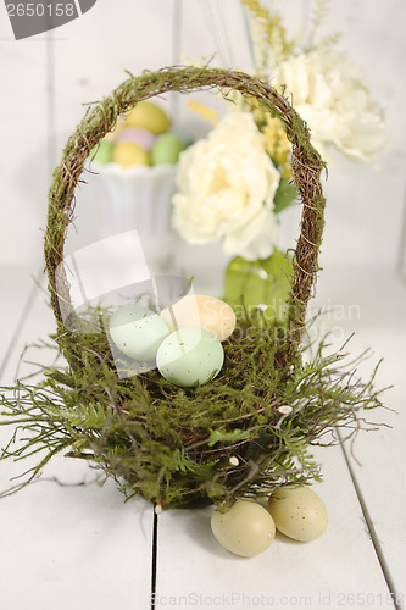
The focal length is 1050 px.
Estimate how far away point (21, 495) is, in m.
0.646
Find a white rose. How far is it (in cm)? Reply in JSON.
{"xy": [228, 189], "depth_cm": 78.7}
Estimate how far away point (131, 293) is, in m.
0.688
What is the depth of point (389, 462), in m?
0.681
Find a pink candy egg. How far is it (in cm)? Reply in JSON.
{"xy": [137, 137], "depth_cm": 89.7}
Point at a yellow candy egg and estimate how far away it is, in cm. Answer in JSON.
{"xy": [201, 315], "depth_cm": 65.7}
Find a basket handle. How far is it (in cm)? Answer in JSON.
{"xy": [183, 84], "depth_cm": 58.5}
